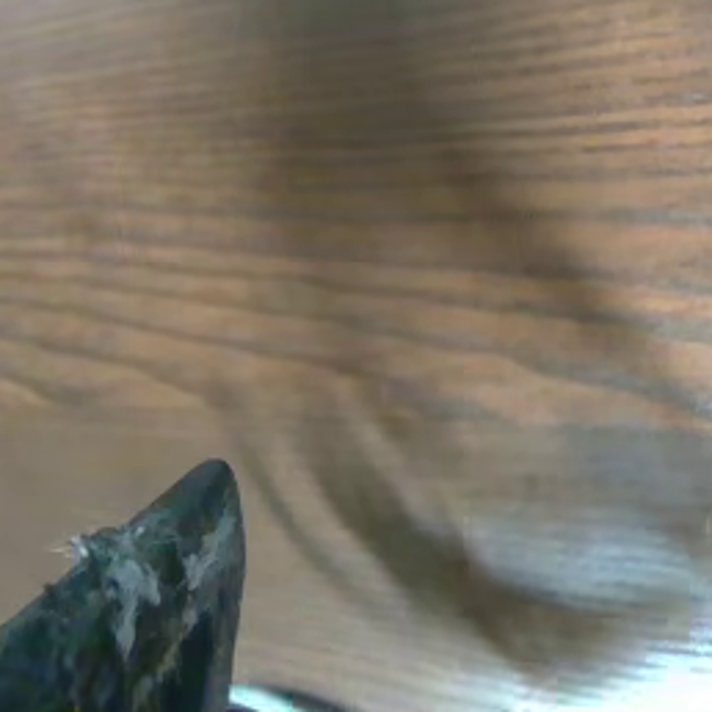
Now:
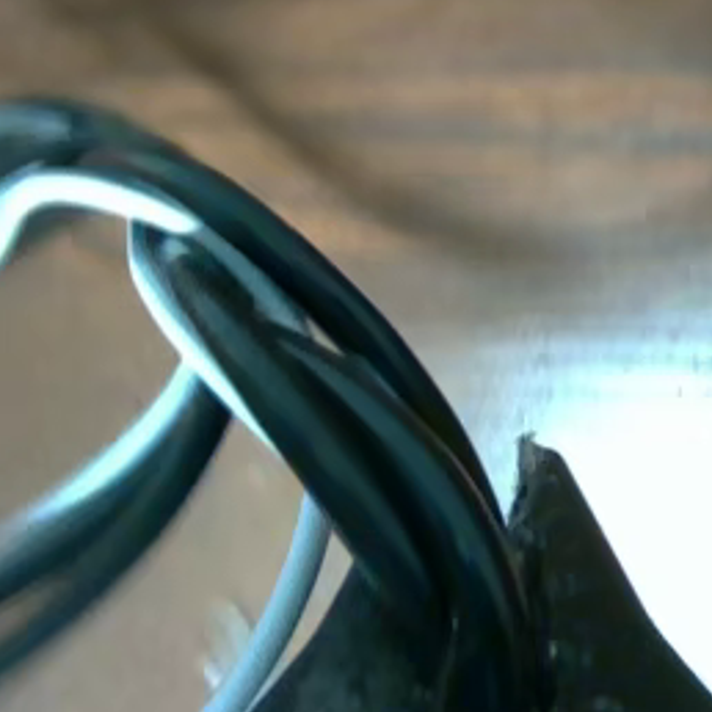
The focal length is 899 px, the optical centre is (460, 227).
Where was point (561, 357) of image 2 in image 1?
out of view
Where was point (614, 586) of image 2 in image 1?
on the gripper
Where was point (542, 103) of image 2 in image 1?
out of view
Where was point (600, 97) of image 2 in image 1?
out of view
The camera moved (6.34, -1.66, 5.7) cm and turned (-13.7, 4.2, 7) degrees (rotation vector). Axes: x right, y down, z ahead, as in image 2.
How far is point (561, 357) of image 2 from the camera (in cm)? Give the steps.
Match in image 1: out of view, so can't triangulate
Depth by eye ≈ 18.2 cm
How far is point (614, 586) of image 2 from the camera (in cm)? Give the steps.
Match in image 1: it moves with the camera, so can't triangulate
Depth by eye ≈ 7.1 cm
